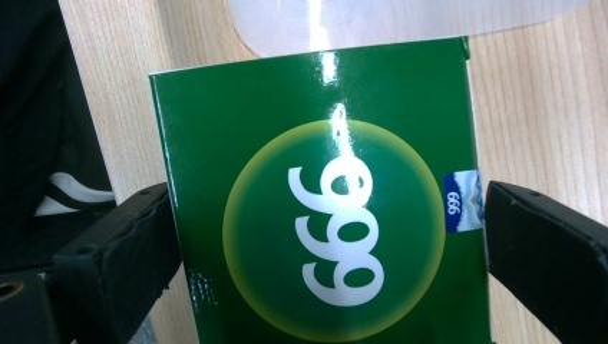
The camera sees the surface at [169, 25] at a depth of 13.7 cm.
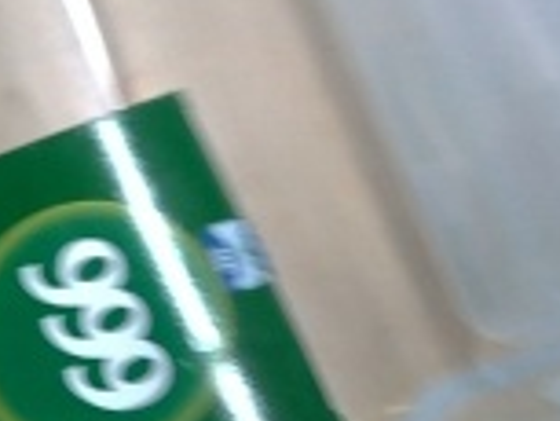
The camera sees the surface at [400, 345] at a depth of 25.8 cm.
